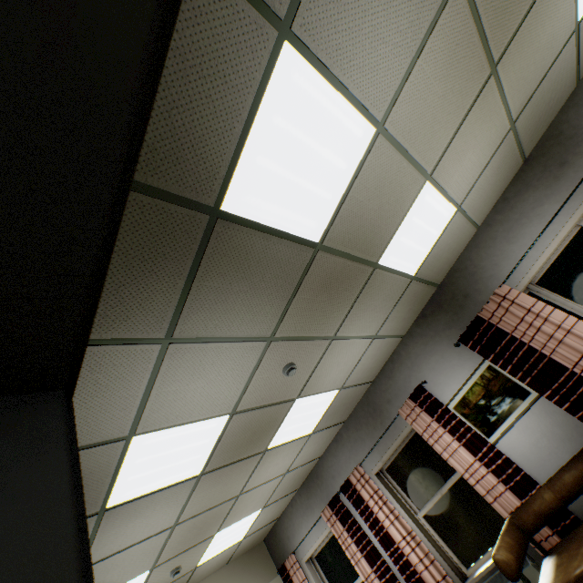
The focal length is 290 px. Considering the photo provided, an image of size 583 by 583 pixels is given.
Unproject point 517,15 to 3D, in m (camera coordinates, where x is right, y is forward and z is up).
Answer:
(1.87, 2.41, 2.29)

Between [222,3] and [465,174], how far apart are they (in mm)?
3023

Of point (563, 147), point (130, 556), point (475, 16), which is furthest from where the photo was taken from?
point (563, 147)

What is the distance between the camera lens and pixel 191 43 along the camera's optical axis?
1311 millimetres

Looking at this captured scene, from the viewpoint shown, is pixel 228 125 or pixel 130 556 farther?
pixel 130 556

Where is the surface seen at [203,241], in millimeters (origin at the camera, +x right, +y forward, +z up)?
(-566, 1878, 320)

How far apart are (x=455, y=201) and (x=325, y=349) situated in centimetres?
237

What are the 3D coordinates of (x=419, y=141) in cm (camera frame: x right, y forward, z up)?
(112, 254, 131)

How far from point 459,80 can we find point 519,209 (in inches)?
95.3

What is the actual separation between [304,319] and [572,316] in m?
3.22

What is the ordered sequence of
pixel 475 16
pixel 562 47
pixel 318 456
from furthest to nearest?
pixel 318 456 → pixel 562 47 → pixel 475 16

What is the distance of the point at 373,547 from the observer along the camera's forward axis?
15.8 ft

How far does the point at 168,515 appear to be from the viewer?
138 inches

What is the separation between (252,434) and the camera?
3.66 meters

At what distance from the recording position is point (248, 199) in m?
1.89

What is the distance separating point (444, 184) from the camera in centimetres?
315

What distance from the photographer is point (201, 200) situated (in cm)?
172

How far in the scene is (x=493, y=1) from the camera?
2.19 meters

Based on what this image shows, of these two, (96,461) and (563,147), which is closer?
(96,461)

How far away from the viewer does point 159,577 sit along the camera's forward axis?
438 centimetres

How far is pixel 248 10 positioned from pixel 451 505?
19.5ft

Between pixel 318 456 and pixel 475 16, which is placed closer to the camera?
pixel 475 16

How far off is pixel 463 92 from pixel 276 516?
25.6 feet
